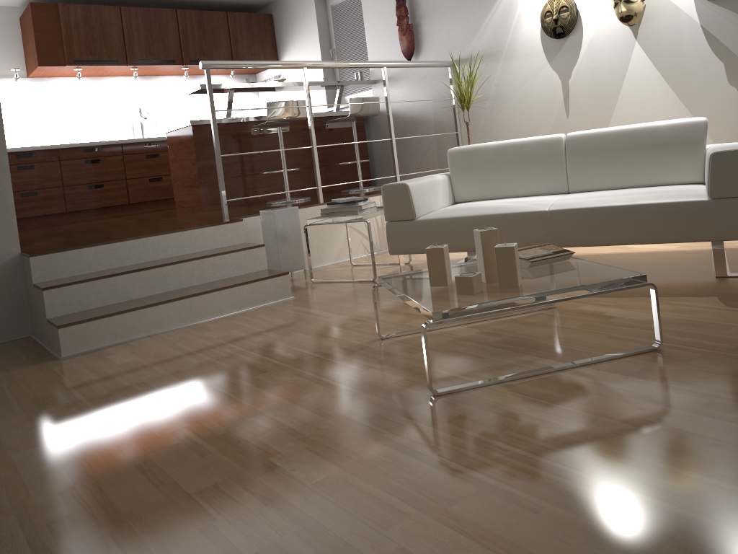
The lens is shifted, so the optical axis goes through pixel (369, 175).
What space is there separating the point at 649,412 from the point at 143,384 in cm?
171

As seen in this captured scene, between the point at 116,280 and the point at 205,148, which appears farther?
the point at 205,148

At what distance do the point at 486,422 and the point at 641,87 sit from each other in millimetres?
3209

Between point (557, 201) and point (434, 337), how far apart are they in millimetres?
1125

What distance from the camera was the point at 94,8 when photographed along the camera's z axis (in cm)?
657

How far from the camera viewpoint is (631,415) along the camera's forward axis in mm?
1590

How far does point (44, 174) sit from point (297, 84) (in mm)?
2683

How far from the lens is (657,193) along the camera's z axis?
2985 mm

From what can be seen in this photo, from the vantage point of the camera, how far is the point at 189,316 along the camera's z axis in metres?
3.21

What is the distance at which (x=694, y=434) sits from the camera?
146 cm

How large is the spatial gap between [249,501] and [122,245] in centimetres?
240

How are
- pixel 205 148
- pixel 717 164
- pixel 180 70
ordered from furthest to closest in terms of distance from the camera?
pixel 180 70, pixel 205 148, pixel 717 164

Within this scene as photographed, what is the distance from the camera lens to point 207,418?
1.92 metres

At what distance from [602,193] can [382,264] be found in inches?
63.6

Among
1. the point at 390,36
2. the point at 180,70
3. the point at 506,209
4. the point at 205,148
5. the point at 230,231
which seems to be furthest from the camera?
the point at 180,70

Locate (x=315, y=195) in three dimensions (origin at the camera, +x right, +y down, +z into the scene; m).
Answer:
(-0.51, 0.19, 5.94)

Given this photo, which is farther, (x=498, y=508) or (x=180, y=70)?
(x=180, y=70)

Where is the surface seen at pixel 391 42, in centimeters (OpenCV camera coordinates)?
(22, -129, 615)

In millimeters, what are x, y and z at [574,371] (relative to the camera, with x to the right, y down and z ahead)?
(632, 599, 1938)

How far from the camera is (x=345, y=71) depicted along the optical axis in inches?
277

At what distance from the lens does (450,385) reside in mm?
1944

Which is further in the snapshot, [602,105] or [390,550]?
[602,105]

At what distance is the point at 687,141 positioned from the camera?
10.9ft
